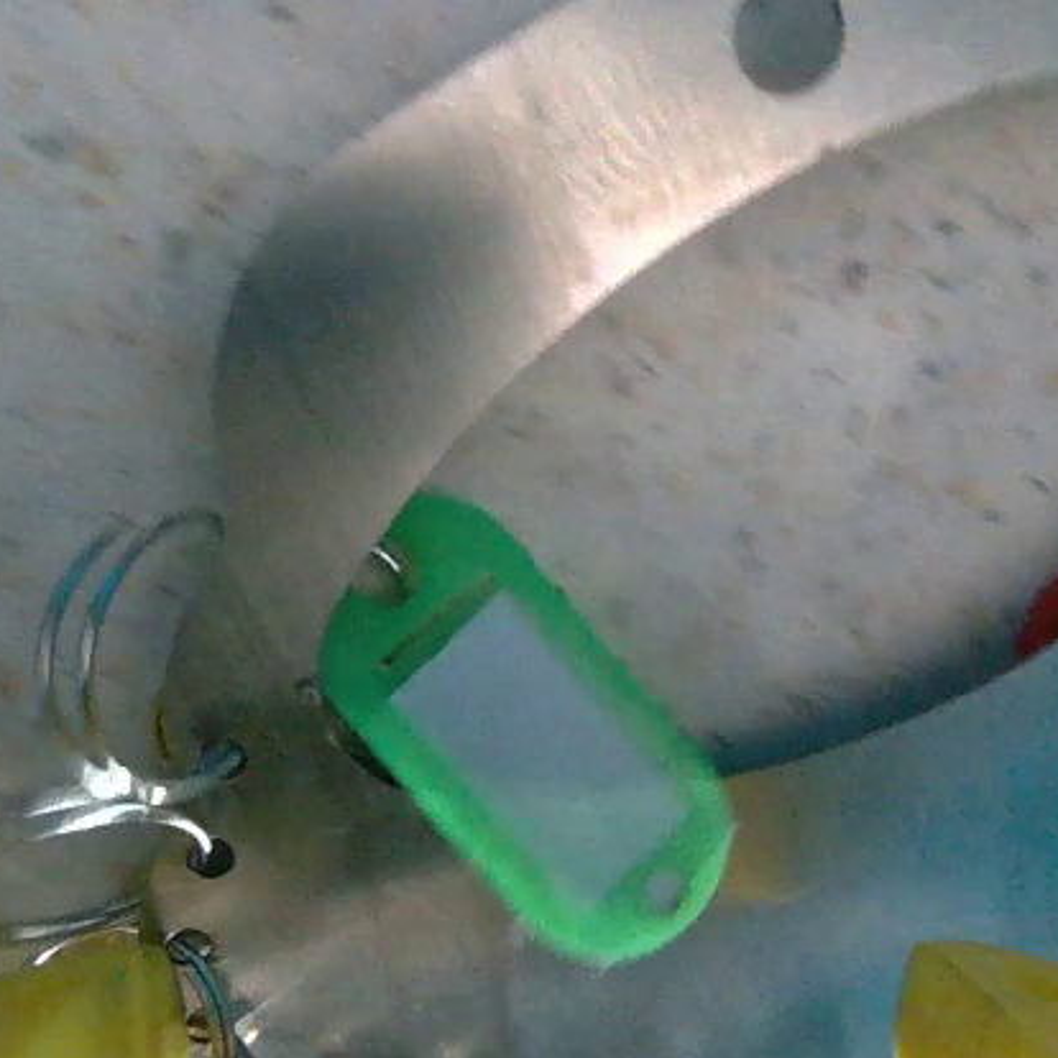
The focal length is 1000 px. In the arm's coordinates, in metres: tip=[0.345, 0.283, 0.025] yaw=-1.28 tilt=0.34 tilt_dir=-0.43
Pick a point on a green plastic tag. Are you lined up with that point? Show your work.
Green plastic tag: pixel (530, 729)
Where the gripper would land: (505, 930)
Offset right in the picture ≈ 0.000 m
Offset up in the picture ≈ 0.026 m
Picture right, in the arm's axes = (cos(yaw), sin(yaw)) = (cos(-1.28), sin(-1.28)) = (0.287, -0.958)
Picture up, in the arm's axes = (-sin(yaw), cos(yaw)) = (0.958, 0.287)
Move = offset right × picture right + offset up × picture up = 0.000 × (0.287, -0.958) + 0.026 × (0.958, 0.287) = (0.025, 0.007) m
Goal = tip + move = (0.345, 0.283) + (0.025, 0.007) = (0.370, 0.290) m
Length of the move = √(0.025² + 0.007²) = 0.026 m
Lined up (within 0.02 m)? 0.026 ≥ 0.02, so no
